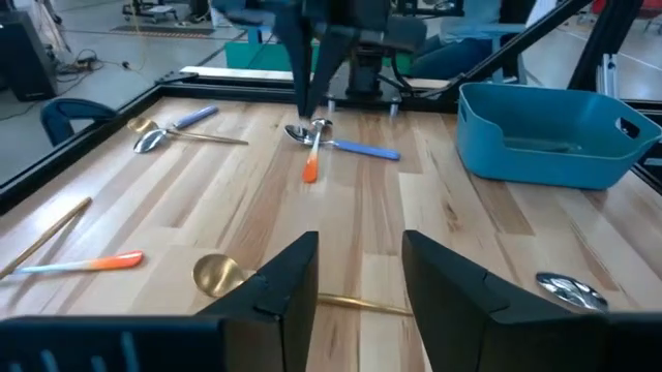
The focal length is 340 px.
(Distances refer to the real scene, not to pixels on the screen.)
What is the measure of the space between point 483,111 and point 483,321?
0.493m

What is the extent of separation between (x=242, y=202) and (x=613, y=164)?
16.39 inches

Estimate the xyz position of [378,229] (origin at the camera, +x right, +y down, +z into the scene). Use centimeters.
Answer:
(4.5, 4.2, 33.9)

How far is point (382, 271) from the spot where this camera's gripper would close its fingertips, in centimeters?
19.7

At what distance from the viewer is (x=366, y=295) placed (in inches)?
10.81

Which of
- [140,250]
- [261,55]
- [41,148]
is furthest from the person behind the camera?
[41,148]

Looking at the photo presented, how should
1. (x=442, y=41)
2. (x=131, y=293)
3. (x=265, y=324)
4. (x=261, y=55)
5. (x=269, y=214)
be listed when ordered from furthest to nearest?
1. (x=442, y=41)
2. (x=261, y=55)
3. (x=269, y=214)
4. (x=131, y=293)
5. (x=265, y=324)

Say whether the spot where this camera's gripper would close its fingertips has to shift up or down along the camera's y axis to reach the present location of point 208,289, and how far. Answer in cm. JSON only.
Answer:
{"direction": "down", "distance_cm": 6.0}

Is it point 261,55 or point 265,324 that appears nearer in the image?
point 265,324

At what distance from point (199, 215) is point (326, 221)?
13.3 centimetres

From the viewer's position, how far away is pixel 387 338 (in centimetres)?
24.4

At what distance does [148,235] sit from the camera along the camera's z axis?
32.3 centimetres

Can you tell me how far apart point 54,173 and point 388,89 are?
19.78 inches

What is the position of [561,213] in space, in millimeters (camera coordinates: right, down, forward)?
(253, 27, 369)

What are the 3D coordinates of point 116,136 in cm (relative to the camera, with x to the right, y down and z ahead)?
(-31.4, -7.5, 48.2)

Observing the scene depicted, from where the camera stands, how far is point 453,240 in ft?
1.084

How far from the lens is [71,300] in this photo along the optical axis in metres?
0.261

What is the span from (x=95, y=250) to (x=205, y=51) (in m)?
4.308

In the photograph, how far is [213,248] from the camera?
0.312 metres

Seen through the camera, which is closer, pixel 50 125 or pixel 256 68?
pixel 50 125

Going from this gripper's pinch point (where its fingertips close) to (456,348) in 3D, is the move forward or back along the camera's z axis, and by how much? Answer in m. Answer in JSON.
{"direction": "back", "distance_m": 0.039}

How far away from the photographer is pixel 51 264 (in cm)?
28.9

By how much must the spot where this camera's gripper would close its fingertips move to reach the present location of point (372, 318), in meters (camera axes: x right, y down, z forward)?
(0.020, 0.081, 0.147)

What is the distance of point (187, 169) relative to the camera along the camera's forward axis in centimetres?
41.8

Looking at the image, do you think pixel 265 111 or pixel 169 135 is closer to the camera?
pixel 169 135

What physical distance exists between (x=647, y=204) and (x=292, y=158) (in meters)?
0.430

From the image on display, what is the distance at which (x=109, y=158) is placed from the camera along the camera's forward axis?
0.434 meters
